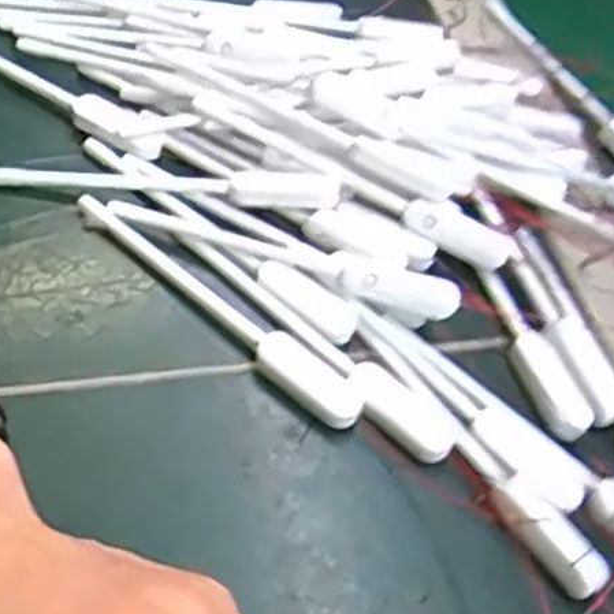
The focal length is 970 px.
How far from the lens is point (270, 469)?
33.9 cm

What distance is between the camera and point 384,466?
347mm

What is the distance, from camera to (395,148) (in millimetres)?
413

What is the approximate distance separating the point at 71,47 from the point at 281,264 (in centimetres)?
15.7

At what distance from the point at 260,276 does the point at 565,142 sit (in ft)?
0.51

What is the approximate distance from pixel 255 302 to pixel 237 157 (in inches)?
2.99

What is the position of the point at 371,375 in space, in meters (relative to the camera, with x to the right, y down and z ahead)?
(0.023, 0.026, 0.362)

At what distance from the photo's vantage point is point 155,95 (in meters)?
0.43

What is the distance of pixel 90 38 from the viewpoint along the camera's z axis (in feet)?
1.47

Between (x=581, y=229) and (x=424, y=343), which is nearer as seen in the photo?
(x=424, y=343)

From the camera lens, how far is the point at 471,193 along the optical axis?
1.364 ft

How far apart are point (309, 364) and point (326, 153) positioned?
0.324ft

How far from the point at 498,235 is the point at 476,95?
3.21 inches

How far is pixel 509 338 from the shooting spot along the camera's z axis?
0.39 metres

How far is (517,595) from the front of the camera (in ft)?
1.06

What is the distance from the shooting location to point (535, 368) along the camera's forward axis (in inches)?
14.79

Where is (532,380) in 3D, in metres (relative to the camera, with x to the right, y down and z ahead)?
(0.085, 0.028, 0.374)

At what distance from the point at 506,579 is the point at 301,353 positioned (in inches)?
4.18

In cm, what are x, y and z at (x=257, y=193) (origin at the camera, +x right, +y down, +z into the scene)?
(-2.1, -4.7, 40.3)
